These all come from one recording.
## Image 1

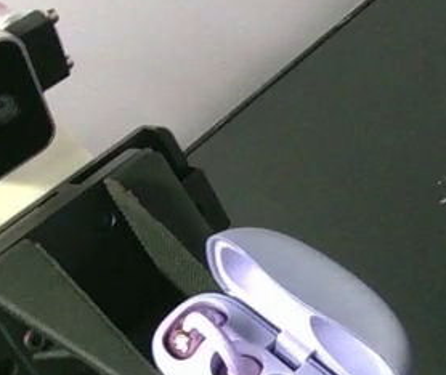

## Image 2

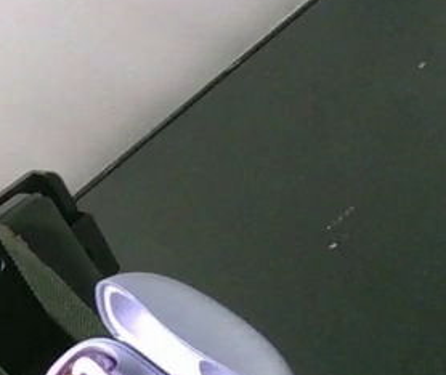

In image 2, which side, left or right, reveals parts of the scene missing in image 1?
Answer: right
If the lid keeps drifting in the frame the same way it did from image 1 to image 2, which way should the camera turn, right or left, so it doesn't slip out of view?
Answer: left
